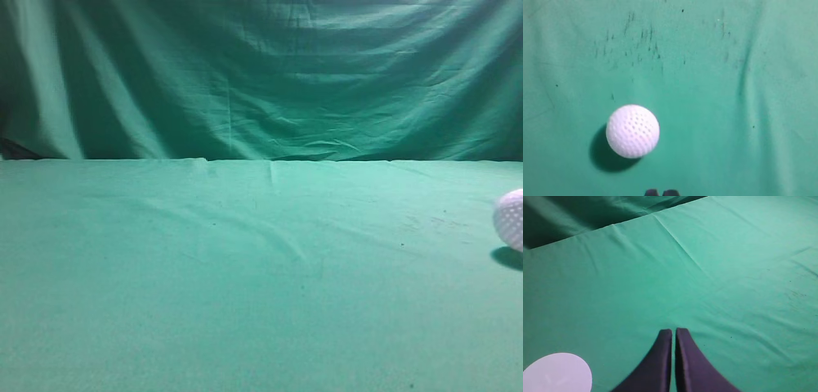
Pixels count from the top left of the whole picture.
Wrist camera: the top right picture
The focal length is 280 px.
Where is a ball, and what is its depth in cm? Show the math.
Pixel: (633, 130)
Endpoints: (632, 104), (632, 158)
Size in the image = 158 - 104 = 54 px
True size ≈ 4.0 cm
Distance from the camera = focal length * true size / size in the image = 280 * 4.0 / 54 = 20.7 cm
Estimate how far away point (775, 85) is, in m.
0.239
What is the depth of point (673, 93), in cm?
23.8
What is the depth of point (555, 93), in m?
0.237
